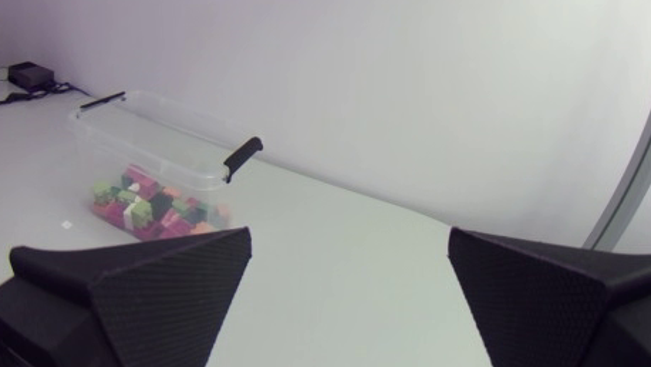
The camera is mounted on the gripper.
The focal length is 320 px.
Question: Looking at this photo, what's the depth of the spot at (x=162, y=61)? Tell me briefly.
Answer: Around 751 mm.

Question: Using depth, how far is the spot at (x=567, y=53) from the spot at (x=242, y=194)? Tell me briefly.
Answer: About 814 mm, straight-line.

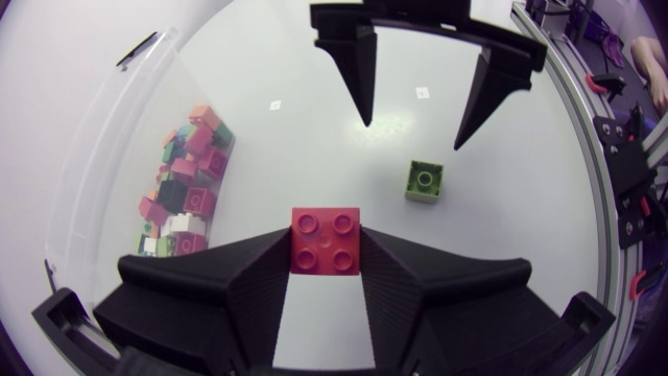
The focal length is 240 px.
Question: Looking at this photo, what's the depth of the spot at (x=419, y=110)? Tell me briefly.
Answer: Around 250 mm.

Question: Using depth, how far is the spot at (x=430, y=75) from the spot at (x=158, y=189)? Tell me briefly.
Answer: About 335 mm, straight-line.

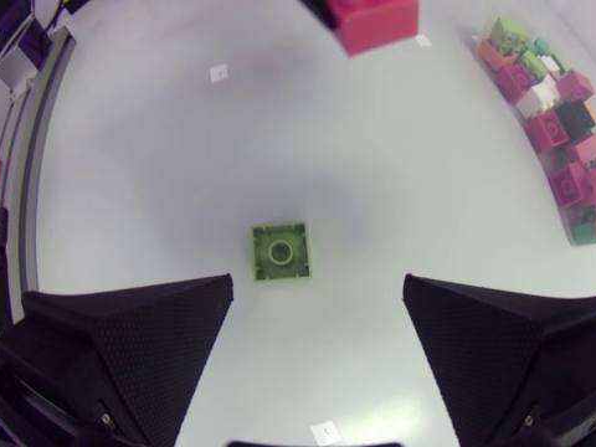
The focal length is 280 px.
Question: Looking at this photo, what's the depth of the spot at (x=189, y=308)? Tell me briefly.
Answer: Around 76 mm.

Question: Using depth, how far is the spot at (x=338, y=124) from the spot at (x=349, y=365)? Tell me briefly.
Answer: About 164 mm, straight-line.

